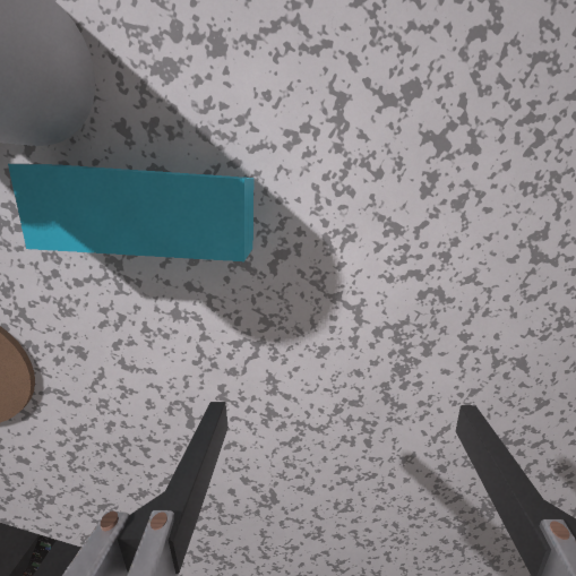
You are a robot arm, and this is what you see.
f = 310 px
Checking alignment with the block: does the arm go left or right? Use a full sentence. The block is positioned to the gripper's left.
How much space is there between your fingertips and the spot at pixel 85,122? Use a full sentence. The distance separating the spot at pixel 85,122 from the fingertips is 0.214 meters.
Operator question: is the spot at pixel 492,370 on the right of the gripper? (yes/no) Yes.
How far would my fingertips travel in a straight line to get to the spot at pixel 401,242? Reply in plain English. Straight-line range from the fingertips to the spot at pixel 401,242: 0.114 meters.
